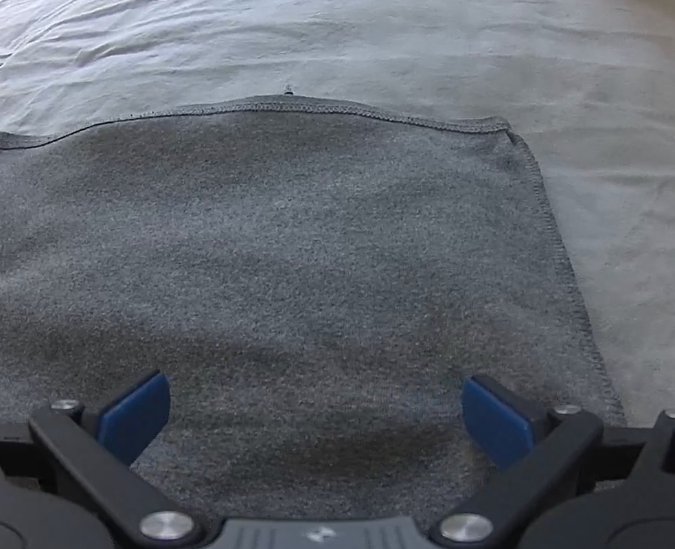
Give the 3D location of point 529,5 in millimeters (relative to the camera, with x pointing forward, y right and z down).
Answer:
(393, 176, -241)

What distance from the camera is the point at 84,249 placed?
0.231 m

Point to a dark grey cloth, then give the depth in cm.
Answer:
[243, 273], 20.8 cm

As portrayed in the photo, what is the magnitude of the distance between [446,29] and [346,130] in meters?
0.171

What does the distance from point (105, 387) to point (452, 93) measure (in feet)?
0.862

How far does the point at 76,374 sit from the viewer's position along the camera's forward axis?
18.8 centimetres

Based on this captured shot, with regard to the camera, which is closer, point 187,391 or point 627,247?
point 187,391

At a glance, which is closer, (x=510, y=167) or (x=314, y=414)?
(x=314, y=414)

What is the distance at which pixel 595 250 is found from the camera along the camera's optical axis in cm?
21.7

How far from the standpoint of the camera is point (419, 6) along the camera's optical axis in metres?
0.399

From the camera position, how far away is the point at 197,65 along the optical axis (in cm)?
36.6

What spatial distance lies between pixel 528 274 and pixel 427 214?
53 millimetres

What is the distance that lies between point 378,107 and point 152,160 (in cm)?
14.0

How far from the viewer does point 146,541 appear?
54 mm

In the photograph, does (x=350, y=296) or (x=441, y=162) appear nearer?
(x=350, y=296)

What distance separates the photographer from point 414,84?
0.319m

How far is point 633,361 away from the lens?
17.9 centimetres

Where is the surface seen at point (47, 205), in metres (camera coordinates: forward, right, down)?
(0.259, -0.167, -0.039)
